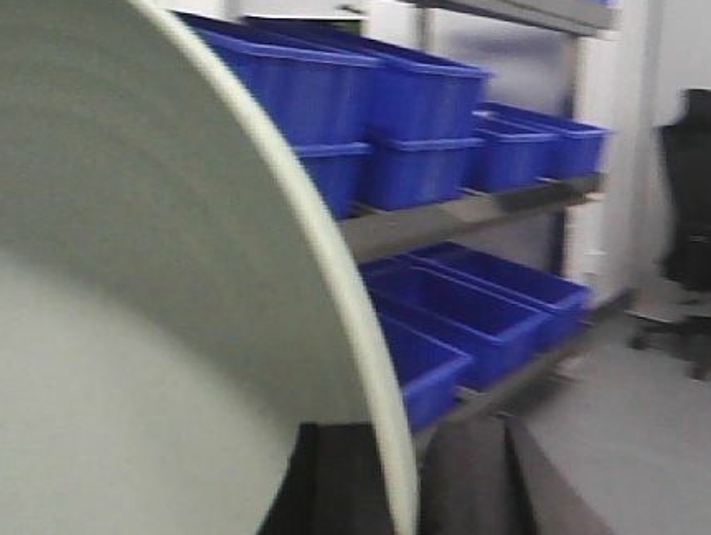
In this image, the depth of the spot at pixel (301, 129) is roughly 1.4m.
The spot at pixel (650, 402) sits 2.6m from the camera.
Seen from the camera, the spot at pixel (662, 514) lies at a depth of 2.0m.
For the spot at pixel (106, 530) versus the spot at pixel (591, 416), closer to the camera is the spot at pixel (106, 530).
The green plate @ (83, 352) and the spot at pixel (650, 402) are 2.7m apart.
